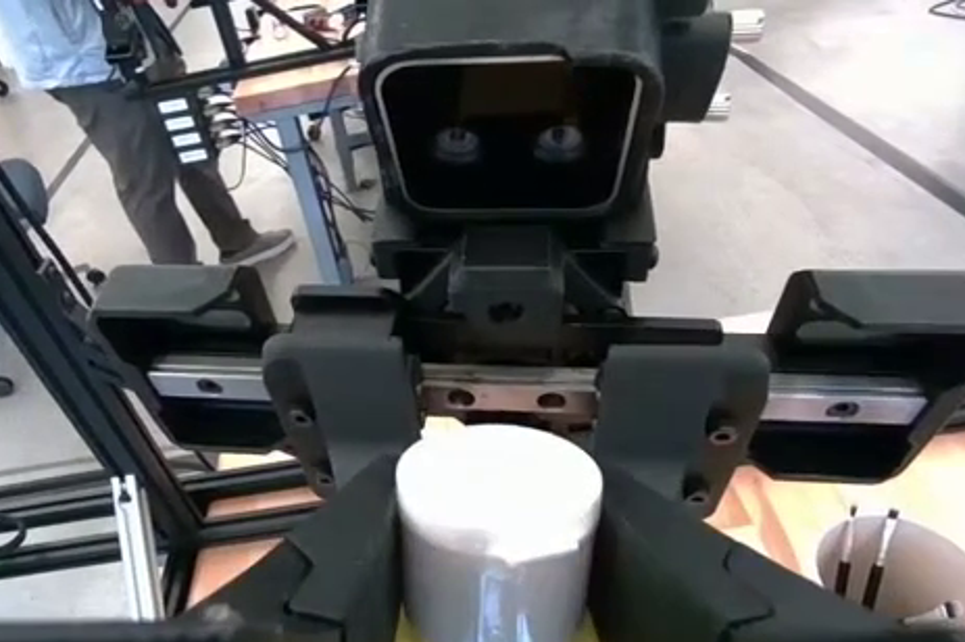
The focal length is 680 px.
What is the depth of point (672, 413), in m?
0.124
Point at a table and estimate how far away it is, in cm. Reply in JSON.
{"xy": [288, 88], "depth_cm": 157.0}
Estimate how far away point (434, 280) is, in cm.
14.3
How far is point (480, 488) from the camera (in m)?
0.083
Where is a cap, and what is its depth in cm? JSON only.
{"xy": [497, 511], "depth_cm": 8.0}
